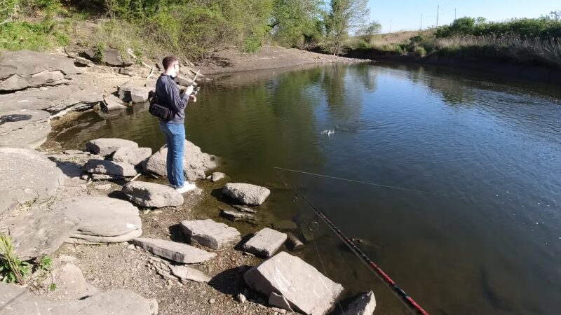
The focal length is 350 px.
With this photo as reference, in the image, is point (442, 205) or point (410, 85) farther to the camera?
point (410, 85)

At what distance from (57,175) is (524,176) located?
9.78 m

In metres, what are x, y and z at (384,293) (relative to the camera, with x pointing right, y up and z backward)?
(1.37, -1.79, -4.64)

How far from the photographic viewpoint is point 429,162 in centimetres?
893

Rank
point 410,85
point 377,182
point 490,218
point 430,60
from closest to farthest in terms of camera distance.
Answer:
point 490,218 < point 377,182 < point 410,85 < point 430,60

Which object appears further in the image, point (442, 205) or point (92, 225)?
point (442, 205)

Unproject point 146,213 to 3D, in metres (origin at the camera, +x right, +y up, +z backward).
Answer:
(-2.31, -0.97, -6.08)

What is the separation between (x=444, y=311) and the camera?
4.41 m

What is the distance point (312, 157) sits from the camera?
9430mm

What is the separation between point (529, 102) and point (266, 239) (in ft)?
53.9

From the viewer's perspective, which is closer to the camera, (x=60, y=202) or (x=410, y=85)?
(x=60, y=202)

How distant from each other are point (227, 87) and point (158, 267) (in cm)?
1842

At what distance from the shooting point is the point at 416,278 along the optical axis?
16.2 ft

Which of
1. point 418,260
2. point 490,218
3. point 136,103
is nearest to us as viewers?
point 418,260

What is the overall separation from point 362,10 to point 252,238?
48.5 m

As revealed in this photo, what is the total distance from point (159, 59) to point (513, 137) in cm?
2166

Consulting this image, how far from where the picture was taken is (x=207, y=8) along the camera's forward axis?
2800cm

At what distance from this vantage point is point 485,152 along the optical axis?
9.55 m

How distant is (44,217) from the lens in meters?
4.34

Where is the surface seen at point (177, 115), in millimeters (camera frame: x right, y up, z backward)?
(-1770, 726, -6059)

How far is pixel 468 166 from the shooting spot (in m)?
8.66

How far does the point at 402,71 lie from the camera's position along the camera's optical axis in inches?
1253

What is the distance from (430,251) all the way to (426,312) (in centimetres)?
138
